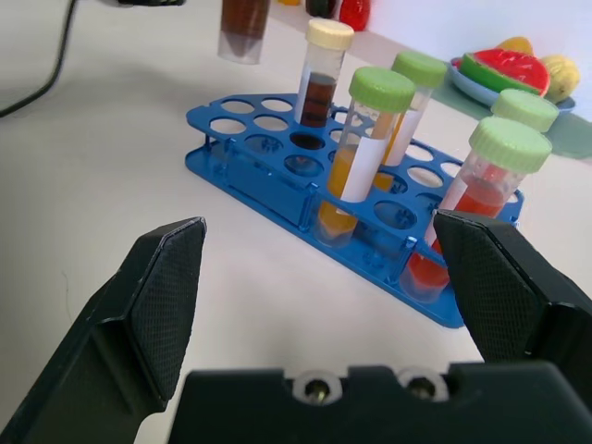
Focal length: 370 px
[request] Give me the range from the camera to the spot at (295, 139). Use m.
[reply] 0.286 metres.
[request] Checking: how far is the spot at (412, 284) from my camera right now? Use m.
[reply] 0.236 metres.
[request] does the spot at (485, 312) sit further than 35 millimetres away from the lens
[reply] Yes.
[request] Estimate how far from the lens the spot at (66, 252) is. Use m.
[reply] 0.216 metres.
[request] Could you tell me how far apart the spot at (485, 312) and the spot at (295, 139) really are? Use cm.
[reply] 22.8 centimetres.
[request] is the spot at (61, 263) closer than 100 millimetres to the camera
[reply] No.
